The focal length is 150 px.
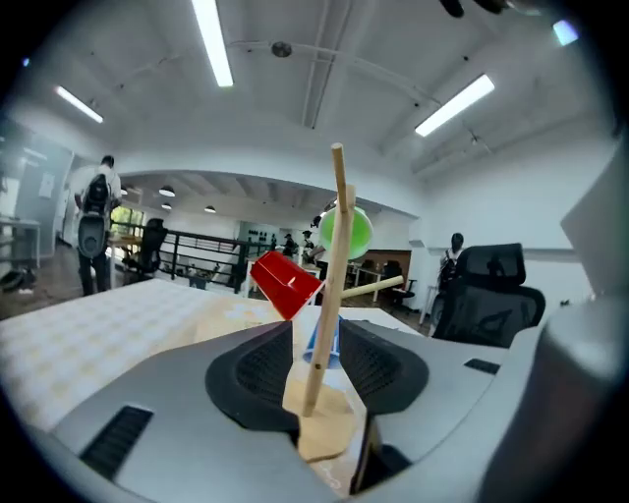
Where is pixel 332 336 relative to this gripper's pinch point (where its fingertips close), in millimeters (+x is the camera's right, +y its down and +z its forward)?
(14, 48, 51)

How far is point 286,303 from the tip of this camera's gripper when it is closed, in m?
0.056

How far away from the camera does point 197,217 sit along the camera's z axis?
13.144ft

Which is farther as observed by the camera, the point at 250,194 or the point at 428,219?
the point at 250,194

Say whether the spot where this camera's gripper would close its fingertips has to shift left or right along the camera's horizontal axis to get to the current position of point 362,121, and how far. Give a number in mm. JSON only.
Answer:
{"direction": "right", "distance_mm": 941}

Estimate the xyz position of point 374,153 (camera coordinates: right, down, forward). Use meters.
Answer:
(1.404, -2.227, 2.928)

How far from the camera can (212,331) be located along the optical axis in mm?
269

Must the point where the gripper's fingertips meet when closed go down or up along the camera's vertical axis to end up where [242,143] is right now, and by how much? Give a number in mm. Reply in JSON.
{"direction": "up", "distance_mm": 2131}

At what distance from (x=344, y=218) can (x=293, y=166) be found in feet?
9.697

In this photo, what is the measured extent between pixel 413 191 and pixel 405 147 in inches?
43.15

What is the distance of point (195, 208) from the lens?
13.033ft

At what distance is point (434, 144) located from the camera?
222.5 centimetres

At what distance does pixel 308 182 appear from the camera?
2.705 metres

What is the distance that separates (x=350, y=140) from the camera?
109.69 inches

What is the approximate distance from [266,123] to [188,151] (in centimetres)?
170.3

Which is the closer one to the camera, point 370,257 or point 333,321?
point 333,321

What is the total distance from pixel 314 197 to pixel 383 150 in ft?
8.635

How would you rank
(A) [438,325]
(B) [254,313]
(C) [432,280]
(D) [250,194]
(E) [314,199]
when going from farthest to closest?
1. (E) [314,199]
2. (D) [250,194]
3. (C) [432,280]
4. (A) [438,325]
5. (B) [254,313]

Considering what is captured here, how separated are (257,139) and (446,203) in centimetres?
434.3

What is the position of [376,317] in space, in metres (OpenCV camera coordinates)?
(0.292, 0.313, 0.626)

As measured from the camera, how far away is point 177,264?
7.089 ft

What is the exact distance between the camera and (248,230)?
4491 millimetres

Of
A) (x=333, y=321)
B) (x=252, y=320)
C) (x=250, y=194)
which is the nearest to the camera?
(x=333, y=321)

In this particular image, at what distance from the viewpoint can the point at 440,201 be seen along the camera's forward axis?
2.869m

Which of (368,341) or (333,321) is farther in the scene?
(333,321)

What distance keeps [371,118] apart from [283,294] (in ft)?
11.358

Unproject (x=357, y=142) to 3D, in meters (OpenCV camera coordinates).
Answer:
(0.966, -2.397, 2.820)
